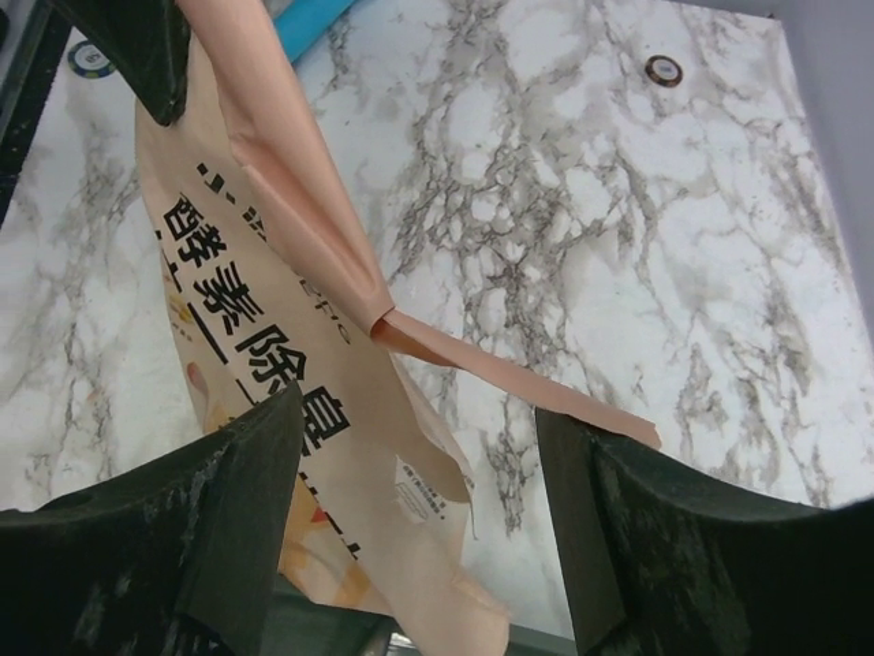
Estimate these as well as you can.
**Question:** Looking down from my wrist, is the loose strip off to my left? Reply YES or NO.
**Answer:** NO

